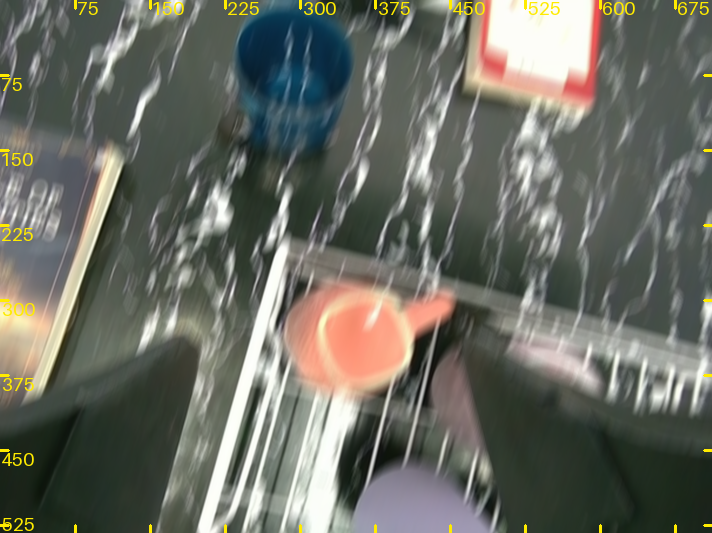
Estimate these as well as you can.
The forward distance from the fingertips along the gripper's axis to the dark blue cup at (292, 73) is 0.32 m.
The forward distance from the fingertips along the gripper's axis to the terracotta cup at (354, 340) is 0.05 m.
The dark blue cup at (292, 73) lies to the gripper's left.
